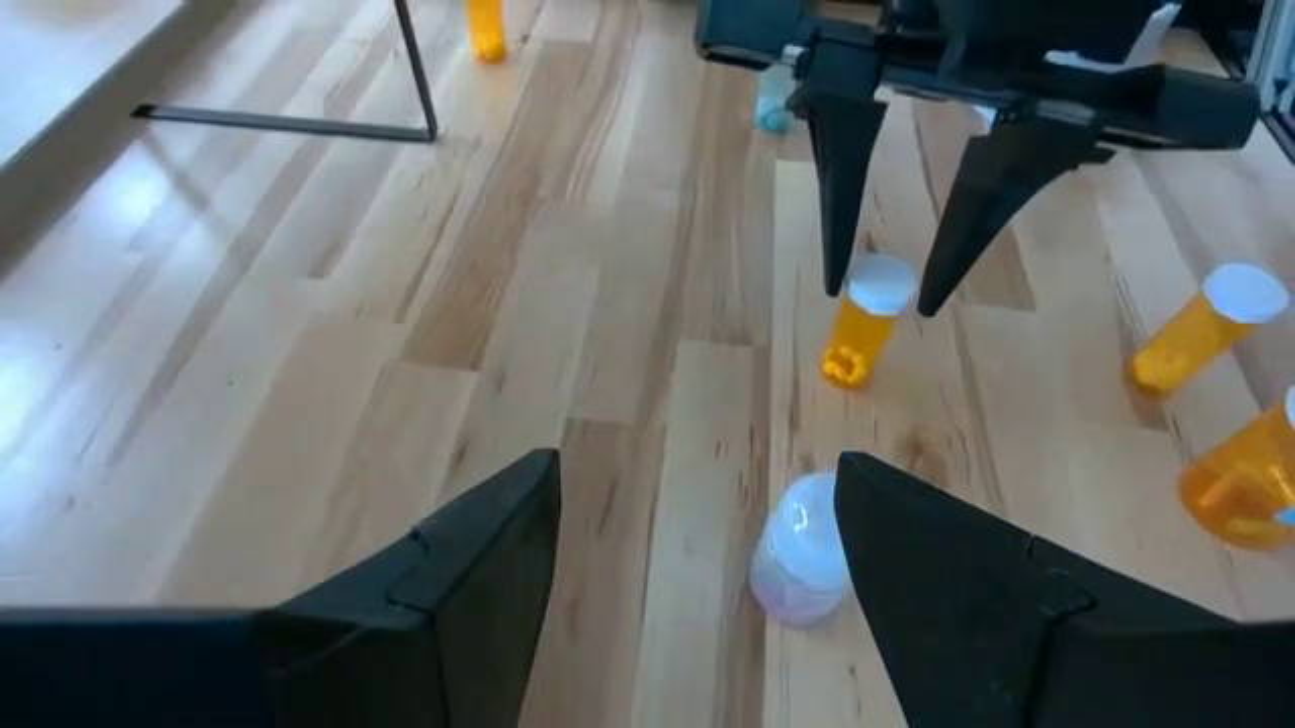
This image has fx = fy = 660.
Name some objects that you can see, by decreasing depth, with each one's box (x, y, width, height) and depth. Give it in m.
- black metal frame: [134, 0, 305, 144]; 0.402 m
- light blue bottle: [755, 65, 40, 68]; 0.394 m
- white plastic bottle: [749, 473, 103, 154]; 0.200 m

